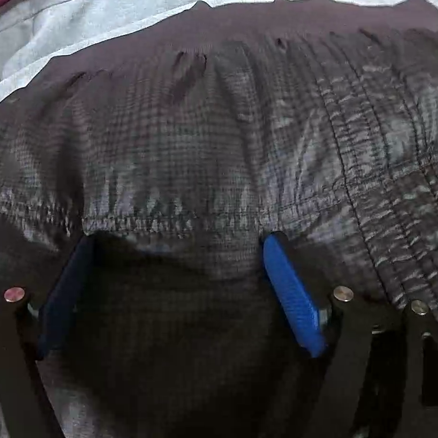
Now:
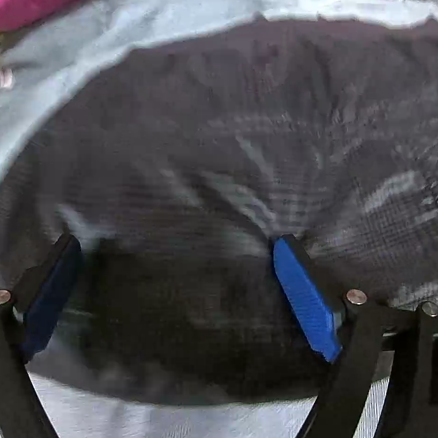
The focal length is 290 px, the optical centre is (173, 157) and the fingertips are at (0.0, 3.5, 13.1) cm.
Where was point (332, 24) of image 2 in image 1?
[293, 7]
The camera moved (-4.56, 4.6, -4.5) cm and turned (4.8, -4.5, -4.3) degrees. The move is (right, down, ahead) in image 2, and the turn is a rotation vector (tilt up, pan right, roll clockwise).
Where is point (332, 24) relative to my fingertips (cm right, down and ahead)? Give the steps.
Same point in image 1: (293, 7)
Lens distortion: too large to triangulate
Depth ≈ 23.1 cm
Right of the camera ≈ 15.5 cm
Down from the camera ≈ -13.0 cm
Offset = (right, down, depth) − fingertips = (15.5, -13.0, 23.1) − (0.0, 3.5, 13.1) = (15.5, -16.5, 10.0) cm
Would the fingertips close on that exact spot? no
